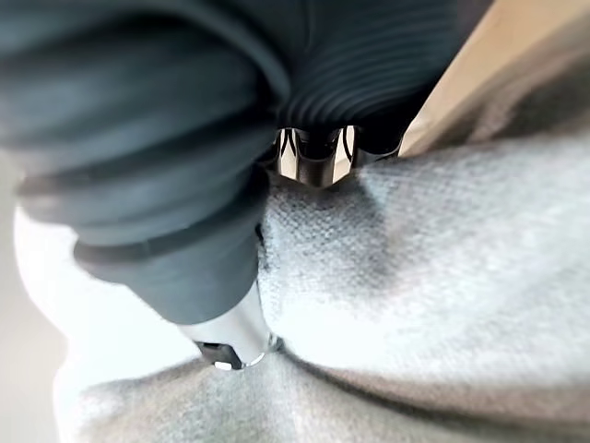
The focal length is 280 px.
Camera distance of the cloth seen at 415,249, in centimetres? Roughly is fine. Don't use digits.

Eight centimetres

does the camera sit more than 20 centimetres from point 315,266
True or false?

False

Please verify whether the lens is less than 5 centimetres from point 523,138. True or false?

False

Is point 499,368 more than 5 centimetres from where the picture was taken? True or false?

True

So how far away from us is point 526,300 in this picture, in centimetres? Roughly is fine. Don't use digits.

Seven centimetres

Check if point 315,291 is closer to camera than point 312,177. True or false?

True

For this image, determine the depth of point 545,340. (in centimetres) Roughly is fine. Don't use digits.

Seven centimetres

